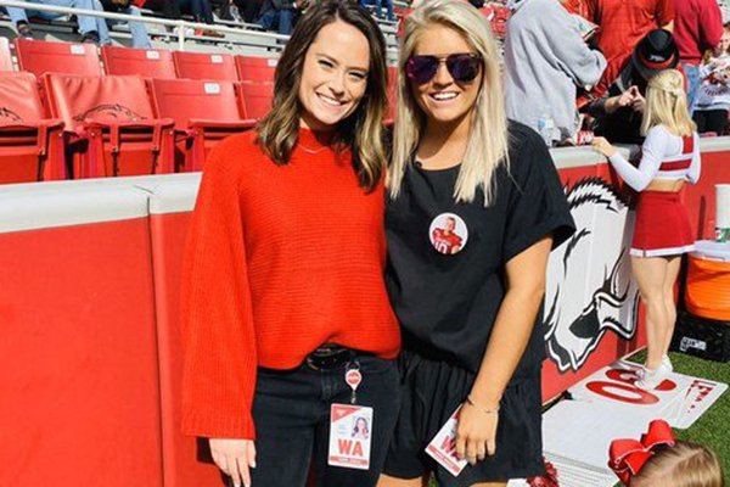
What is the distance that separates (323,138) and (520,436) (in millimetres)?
950

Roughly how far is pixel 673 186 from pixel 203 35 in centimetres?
934

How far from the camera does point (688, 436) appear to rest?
375cm

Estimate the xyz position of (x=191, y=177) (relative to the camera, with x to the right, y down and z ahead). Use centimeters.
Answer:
(-51, -20, 213)

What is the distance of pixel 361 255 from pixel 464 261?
269mm

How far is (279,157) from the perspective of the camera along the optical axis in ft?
5.56

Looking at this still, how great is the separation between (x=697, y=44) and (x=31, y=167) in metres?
5.02

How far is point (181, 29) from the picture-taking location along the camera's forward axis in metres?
9.94

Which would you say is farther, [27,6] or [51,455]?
[27,6]

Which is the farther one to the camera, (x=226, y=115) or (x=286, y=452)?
(x=226, y=115)

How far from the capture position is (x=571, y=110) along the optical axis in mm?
3926

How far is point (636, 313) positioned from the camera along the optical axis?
4.86 metres

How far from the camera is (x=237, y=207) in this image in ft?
5.34

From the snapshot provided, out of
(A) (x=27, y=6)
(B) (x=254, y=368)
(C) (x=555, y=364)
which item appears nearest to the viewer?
(B) (x=254, y=368)

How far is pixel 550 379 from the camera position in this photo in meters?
3.96

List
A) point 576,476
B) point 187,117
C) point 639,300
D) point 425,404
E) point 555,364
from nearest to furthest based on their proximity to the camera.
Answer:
point 425,404, point 576,476, point 555,364, point 639,300, point 187,117

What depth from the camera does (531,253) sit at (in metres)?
1.80

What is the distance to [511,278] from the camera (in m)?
1.82

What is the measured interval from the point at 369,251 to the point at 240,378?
434 millimetres

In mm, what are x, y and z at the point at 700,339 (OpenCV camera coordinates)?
(2385, 679, 5105)

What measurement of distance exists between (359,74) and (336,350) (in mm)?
673

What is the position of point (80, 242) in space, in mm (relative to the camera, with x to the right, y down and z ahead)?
(-678, -1, 1713)
